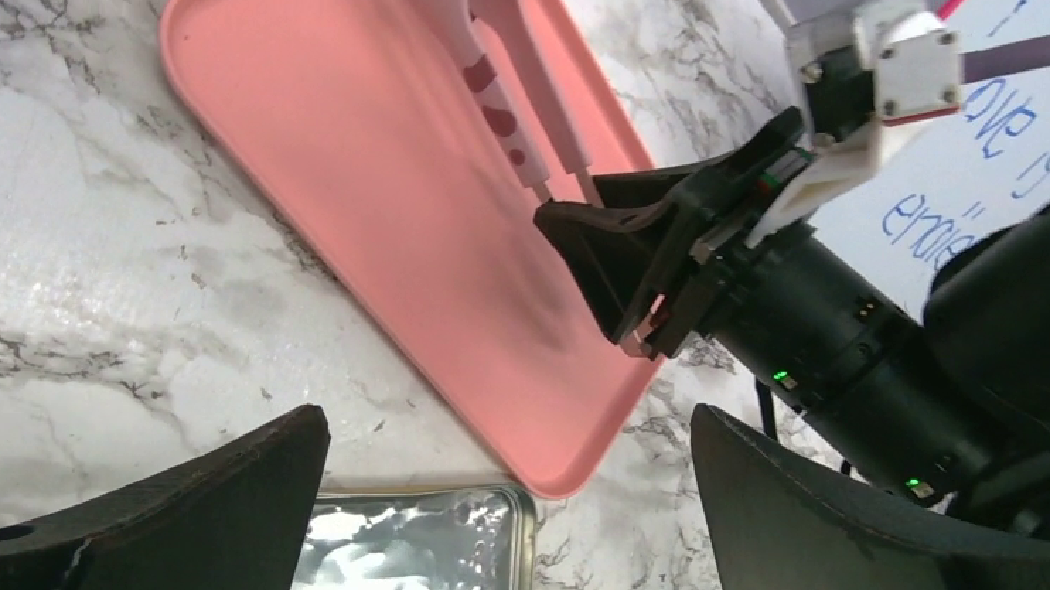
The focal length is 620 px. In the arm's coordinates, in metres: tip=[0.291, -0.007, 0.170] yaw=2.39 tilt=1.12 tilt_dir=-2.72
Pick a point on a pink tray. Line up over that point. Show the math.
Pink tray: at (312, 74)
Where the gripper would land: (293, 413)
Gap right in the picture ≈ -0.001 m
Gap up in the picture ≈ 0.154 m
Picture right, in the arm's axes = (cos(yaw), sin(yaw)) = (cos(2.39), sin(2.39)) = (-0.731, 0.683)
Picture up, in the arm's axes = (-sin(yaw), cos(yaw)) = (-0.683, -0.731)
Move = gap right × picture right + gap up × picture up = -0.001 × (-0.731, 0.683) + 0.154 × (-0.683, -0.731) = (-0.104, -0.113) m
New position = tip + move = (0.291, -0.007) + (-0.104, -0.113) = (0.187, -0.120) m
Distance to move = √((-0.104)² + (-0.113)²) = 0.154 m
Lined up to begin with (within 0.02 m)? 0.154 ≥ 0.02, so no
